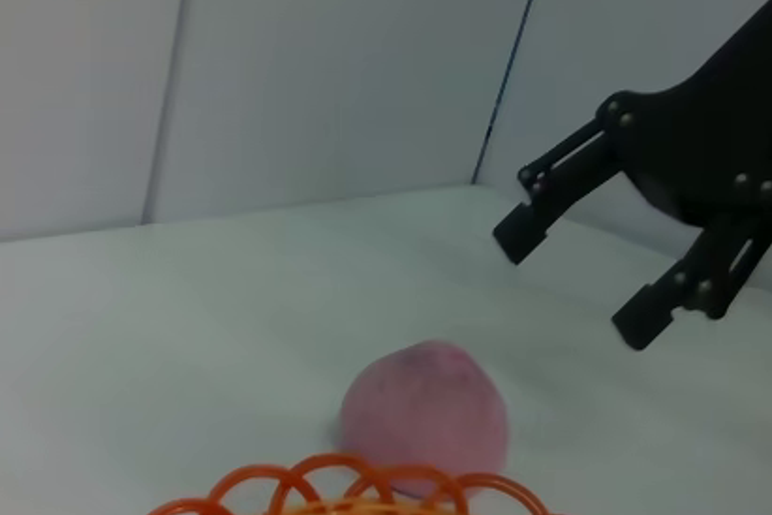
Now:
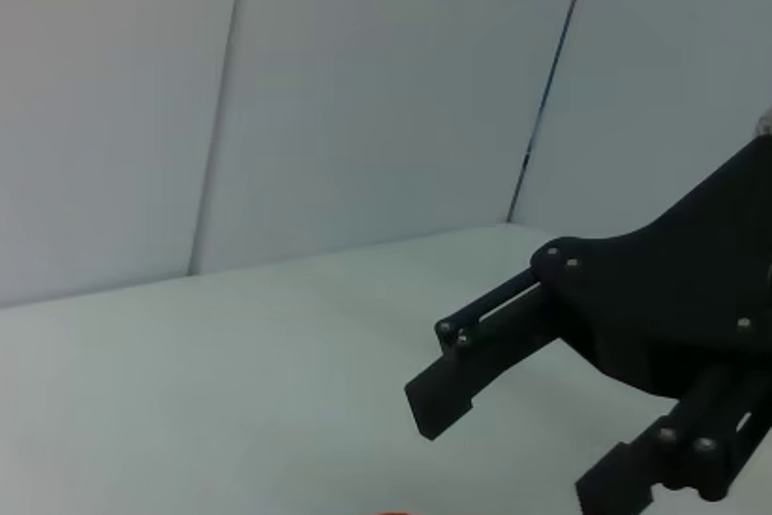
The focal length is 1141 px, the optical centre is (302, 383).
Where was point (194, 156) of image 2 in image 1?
[150, 98]
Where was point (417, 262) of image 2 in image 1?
[378, 220]
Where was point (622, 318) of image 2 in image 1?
moved
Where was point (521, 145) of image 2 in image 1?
[487, 108]
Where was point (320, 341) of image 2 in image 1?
[274, 292]
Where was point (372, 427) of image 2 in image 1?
[323, 379]
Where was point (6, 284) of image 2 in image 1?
out of view
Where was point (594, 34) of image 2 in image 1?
out of view
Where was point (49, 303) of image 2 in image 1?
out of view
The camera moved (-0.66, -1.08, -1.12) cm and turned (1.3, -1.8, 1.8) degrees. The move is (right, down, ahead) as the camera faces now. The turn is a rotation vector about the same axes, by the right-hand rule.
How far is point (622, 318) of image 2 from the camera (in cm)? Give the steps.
Match in image 1: it moved, so can't triangulate
Estimated depth ≈ 30.5 cm
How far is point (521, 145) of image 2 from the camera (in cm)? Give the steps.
Match in image 1: (487, 108)
Lens distortion: small
With the camera's turn undone = (487, 108) rotated by (-1.3, 1.8, -1.8) degrees = (515, 128)
Parallax in y = 128 − 145 = -17 px
Pixels from centre = 128 − 383 = -255 px
Depth = (focal length × move down − pixels from centre × move ahead) / parallax = (1141 × (-1.08) − (-255) × (-1.12)) / (-17) = (-1232.28 − 285.6) / (-17) = -1517.88 / (-17) = 89.3 cm
